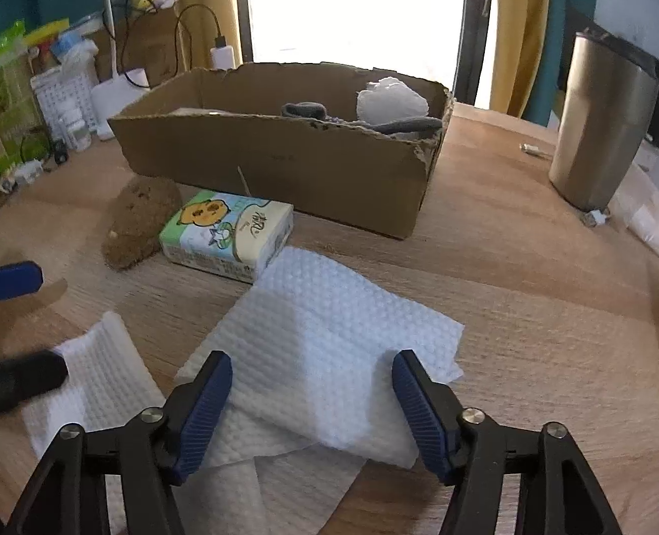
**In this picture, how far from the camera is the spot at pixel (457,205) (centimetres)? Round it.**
Close to 20 centimetres.

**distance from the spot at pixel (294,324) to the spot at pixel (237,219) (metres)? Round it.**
0.06 metres

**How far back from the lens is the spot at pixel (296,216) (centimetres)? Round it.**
Close to 19 centimetres.

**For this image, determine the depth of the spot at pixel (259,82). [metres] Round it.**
Around 0.25 metres.

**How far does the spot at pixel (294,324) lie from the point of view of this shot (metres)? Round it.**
Looks like 0.13 metres.

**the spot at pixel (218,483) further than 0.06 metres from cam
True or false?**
True.

